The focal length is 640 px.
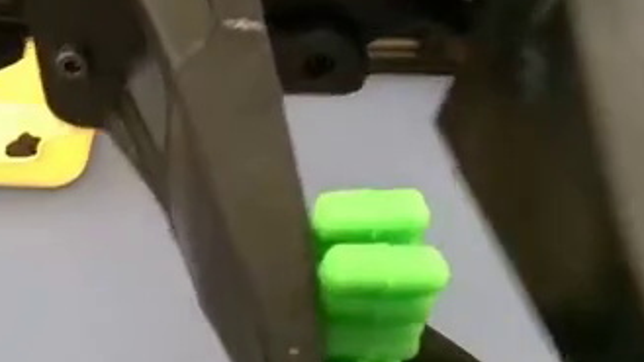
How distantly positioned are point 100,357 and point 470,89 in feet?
0.95

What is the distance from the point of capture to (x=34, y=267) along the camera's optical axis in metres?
0.37

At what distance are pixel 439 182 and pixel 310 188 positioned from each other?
0.316ft

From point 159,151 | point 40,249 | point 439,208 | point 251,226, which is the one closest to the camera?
point 251,226

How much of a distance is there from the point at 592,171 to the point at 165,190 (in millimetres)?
52

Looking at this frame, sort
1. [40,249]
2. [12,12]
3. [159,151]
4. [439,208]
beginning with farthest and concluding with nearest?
[439,208] > [40,249] > [12,12] > [159,151]

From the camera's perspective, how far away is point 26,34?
12.2 cm

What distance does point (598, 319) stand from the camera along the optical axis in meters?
0.07

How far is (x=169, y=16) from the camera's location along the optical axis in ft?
0.23

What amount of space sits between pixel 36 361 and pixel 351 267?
31.7cm

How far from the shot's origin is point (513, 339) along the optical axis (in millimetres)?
389

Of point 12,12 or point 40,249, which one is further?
point 40,249

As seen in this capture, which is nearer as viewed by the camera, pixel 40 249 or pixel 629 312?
pixel 629 312

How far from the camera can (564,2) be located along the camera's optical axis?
86 millimetres

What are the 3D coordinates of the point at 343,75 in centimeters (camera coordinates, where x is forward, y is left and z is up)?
(12.7, -0.4, 2.1)

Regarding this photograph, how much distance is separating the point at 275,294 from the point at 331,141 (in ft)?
1.42

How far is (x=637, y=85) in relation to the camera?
0.08 m

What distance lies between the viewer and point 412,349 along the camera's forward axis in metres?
0.08

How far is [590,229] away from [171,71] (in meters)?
0.05

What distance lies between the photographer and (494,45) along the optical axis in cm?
10.4

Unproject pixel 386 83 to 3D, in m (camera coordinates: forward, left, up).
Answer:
(0.550, -0.052, 0.082)

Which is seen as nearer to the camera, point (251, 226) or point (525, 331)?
point (251, 226)

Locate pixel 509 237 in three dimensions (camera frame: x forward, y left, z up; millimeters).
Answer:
(92, -26, -8)
